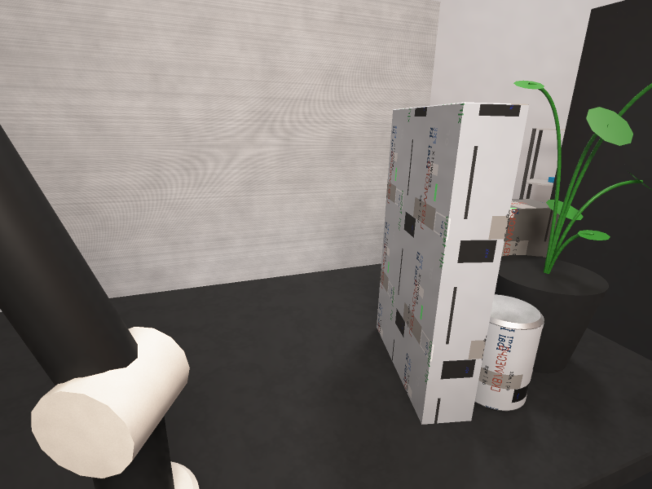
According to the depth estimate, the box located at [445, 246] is 32.4 centimetres from the camera.
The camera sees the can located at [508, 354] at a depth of 38.1 centimetres.
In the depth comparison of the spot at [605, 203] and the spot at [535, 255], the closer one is the spot at [535, 255].
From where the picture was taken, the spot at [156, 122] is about 70.6 centimetres away.
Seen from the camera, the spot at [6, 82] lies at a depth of 61.0 centimetres.
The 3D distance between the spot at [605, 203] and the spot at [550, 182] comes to 146.1 centimetres.
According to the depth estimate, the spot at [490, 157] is 30.3 centimetres from the camera.
